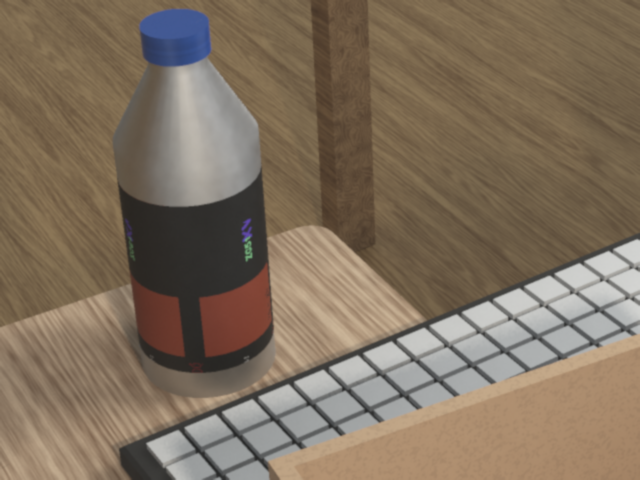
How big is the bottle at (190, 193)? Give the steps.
True size ~ 18.5 cm
Opposite edges: (175, 9), (207, 397)
Size in pixels = sqrt((207 - 175)**2 + (397 - 9)**2) = 389 px
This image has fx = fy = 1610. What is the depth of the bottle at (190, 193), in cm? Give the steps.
Depth = focal length * true size / size in pixels = 1610 * 18.5 / 389 = 76.6 cm
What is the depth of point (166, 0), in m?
3.039
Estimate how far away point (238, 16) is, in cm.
296.5
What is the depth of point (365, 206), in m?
2.256
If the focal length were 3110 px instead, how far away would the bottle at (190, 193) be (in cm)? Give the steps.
Depth = focal length * true size / size in pixels = 3110 * 18.5 / 389 = 147.9 cm
